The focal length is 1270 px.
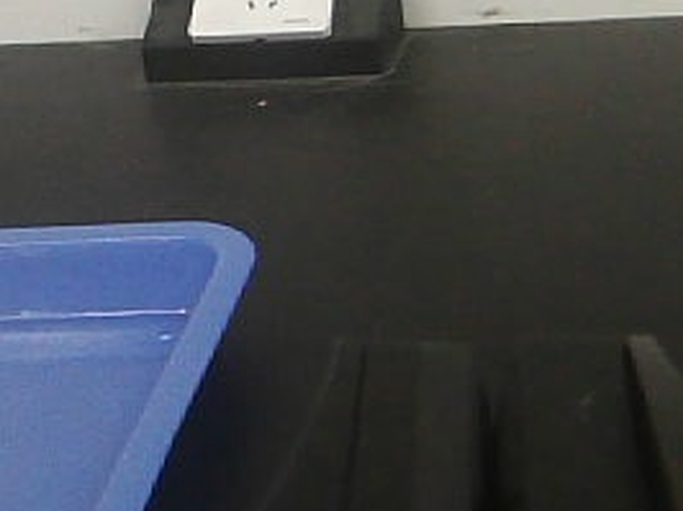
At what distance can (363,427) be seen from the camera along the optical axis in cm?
10.2

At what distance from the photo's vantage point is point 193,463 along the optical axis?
0.425 meters

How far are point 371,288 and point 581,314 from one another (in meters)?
0.087

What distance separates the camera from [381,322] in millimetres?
489

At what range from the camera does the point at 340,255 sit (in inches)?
21.38

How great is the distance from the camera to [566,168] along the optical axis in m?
0.593

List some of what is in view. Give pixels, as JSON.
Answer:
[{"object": "blue tray", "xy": [163, 371]}]

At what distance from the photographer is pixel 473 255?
52.8 cm

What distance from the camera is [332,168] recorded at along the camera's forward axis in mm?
626

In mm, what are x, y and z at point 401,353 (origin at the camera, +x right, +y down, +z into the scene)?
(5, 8, 112)

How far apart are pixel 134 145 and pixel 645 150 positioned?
268 mm

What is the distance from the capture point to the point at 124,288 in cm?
51.8

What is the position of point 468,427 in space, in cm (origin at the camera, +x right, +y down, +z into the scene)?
(1.0, 1.3, 10.0)

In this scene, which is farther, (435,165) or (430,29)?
(430,29)

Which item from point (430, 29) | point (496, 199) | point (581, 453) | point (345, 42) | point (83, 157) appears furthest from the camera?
point (430, 29)

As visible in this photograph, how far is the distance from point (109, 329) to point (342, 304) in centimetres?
8.9

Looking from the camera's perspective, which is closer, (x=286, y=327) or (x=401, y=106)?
(x=286, y=327)

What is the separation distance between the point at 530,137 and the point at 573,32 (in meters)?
0.165
